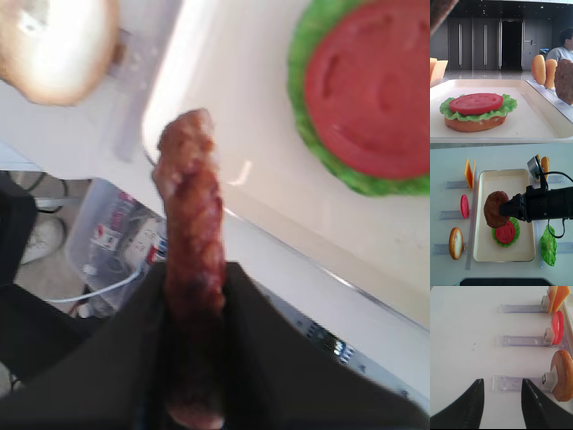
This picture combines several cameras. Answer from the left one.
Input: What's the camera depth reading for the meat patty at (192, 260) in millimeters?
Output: ~94 mm
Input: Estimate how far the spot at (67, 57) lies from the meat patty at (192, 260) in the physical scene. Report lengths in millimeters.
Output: ~230 mm
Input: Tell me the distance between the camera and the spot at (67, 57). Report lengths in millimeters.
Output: ~275 mm
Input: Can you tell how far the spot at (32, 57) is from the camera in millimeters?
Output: ~255 mm
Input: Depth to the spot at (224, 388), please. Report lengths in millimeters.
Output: ~103 mm
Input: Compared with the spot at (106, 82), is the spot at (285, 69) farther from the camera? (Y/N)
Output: N
